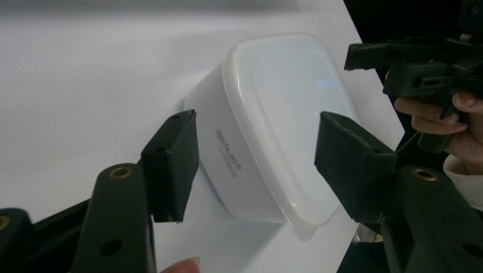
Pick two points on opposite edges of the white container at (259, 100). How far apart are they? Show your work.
True span ~ 10.4 cm
Edge pixels: (238, 43), (317, 227)
Span in pixels = sqrt((317 - 238)**2 + (227 - 43)**2) = 200 px
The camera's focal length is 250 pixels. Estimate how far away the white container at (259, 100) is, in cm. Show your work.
Distance = focal length * true span / span in pixels = 250 * 10.4 / 200 = 13.0 cm
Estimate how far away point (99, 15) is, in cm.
14.9
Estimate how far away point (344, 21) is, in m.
0.46
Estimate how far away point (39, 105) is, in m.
0.12
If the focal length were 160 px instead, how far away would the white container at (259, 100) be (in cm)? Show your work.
Distance = focal length * true span / span in pixels = 160 * 10.4 / 200 = 8.3 cm
